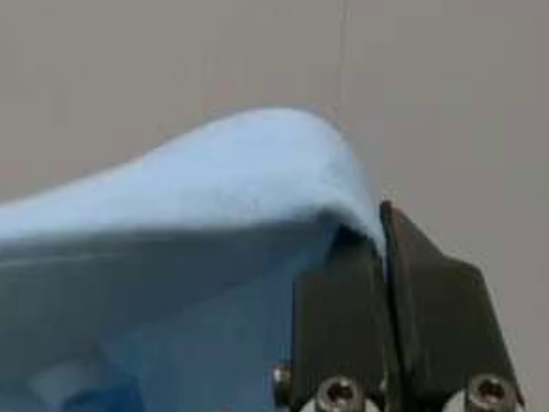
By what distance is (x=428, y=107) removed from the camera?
0.586 metres

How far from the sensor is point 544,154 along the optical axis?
53.4 centimetres

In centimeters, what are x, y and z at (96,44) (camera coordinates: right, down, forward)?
(-22.7, -15.5, 81.2)

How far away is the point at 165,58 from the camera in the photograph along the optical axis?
0.754 metres

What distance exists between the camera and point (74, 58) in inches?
33.04

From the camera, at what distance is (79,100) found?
84.5 cm

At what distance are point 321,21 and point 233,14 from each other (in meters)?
0.112

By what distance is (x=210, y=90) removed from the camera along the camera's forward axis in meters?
0.726

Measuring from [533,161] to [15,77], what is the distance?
0.712 m

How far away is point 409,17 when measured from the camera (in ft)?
1.916

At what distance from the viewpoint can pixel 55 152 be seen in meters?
0.886

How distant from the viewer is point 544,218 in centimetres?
54.1

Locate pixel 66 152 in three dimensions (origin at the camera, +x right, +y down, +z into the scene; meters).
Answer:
(-0.287, -0.055, 0.874)

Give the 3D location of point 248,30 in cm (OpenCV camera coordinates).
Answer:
(-2.7, -14.4, 68.5)
